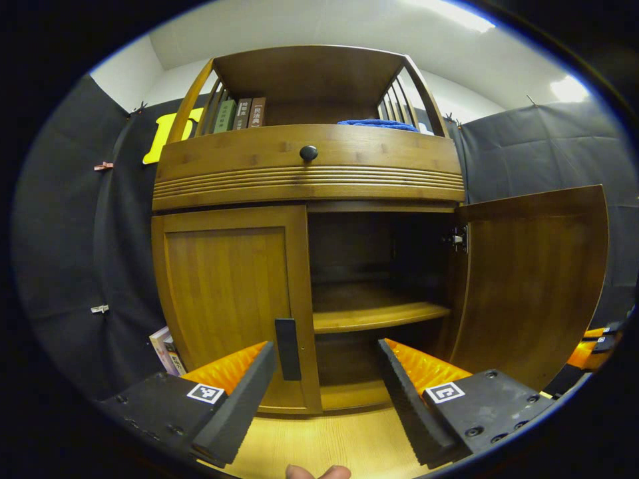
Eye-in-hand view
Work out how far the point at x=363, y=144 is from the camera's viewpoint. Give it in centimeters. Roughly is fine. About 31 cm.
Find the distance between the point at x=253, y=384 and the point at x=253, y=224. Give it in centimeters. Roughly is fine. About 26 cm.
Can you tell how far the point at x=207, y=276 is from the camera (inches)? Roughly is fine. About 12 in.
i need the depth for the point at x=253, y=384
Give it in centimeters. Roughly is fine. About 9 cm.
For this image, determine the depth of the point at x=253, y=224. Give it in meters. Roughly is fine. About 0.31 m.
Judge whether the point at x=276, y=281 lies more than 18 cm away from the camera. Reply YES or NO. YES.
